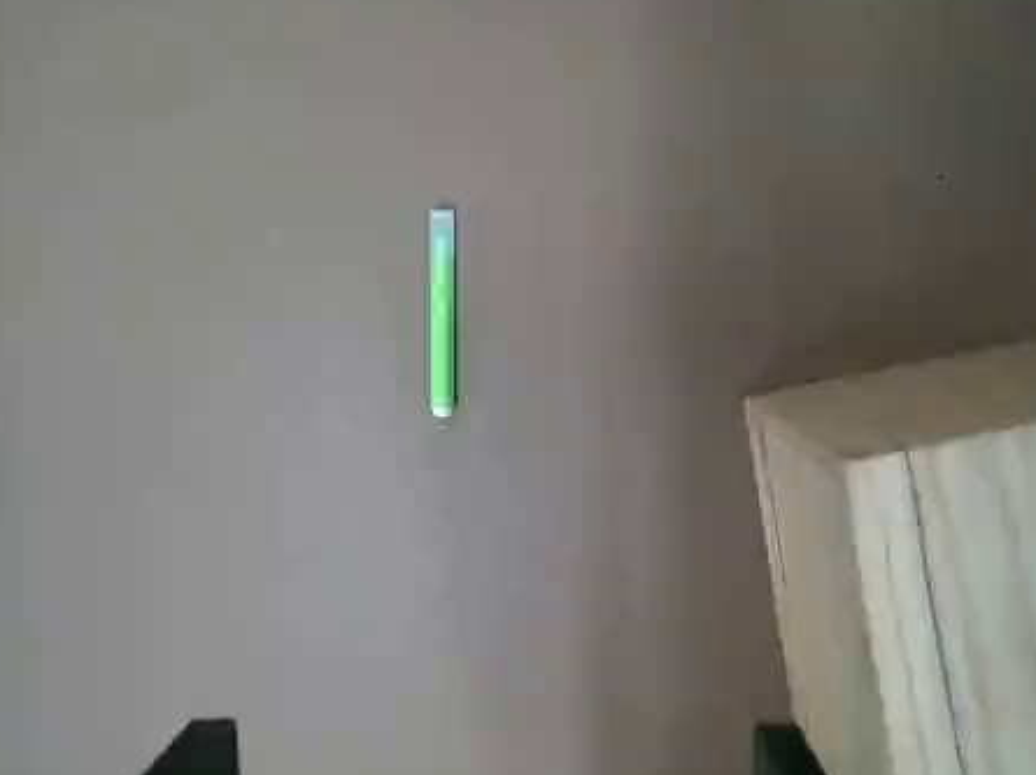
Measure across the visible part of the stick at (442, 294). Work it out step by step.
True span ≈ 13.7 cm
Opposite edges: (442, 208), (442, 420)
Span in pixels = 420 − 208 = 212 px
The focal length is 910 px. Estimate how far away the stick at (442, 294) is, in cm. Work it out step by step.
Depth = focal length × true span ÷ span in pixels = 910 × 13.7 ÷ 212 = 58.8 cm
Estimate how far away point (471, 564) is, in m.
0.62
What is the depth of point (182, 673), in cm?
63.4
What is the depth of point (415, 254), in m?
0.58
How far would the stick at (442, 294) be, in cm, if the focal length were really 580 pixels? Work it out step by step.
Depth = focal length × true span ÷ span in pixels = 580 × 13.7 ÷ 212 = 37.5 cm
